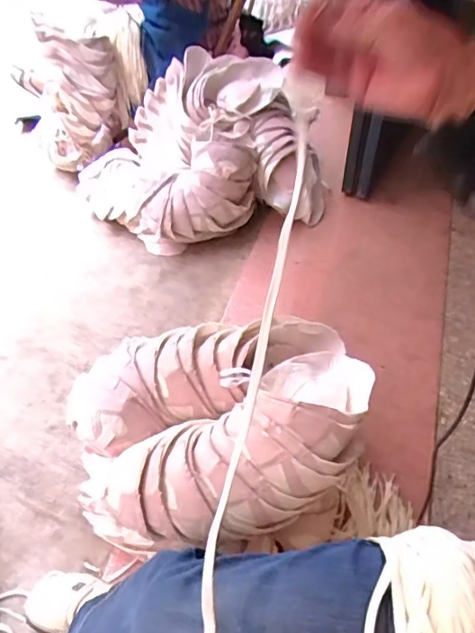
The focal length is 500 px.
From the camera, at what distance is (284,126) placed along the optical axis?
4.542ft

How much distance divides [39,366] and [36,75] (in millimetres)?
1392

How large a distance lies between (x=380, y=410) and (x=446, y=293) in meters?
0.421

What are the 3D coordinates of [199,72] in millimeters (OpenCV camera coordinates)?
(-105, -672, 1389)

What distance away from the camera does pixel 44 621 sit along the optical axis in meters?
0.758

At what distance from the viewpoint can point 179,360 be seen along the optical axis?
31.03 inches

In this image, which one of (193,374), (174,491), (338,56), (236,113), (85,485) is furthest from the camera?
(236,113)

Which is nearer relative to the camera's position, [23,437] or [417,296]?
[23,437]

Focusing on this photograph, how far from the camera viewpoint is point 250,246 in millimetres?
1459

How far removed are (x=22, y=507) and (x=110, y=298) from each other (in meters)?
0.568

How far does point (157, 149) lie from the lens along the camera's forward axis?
1.415m

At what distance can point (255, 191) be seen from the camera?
139.4 centimetres

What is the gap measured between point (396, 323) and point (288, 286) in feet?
0.917

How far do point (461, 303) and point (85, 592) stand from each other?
1029 mm

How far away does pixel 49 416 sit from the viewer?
107.9cm

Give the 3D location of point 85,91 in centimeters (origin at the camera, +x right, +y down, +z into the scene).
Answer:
(-45.1, -66.7, 149.4)

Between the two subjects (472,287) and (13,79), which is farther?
(13,79)

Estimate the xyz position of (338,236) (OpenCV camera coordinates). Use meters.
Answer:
(0.290, -0.231, 1.448)

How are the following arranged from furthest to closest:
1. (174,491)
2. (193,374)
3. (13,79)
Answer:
(13,79), (193,374), (174,491)

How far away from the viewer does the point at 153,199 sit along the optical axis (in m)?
1.300

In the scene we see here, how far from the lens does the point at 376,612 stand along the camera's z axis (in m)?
0.383

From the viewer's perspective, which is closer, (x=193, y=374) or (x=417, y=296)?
(x=193, y=374)

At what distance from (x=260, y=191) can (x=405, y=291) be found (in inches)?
18.48
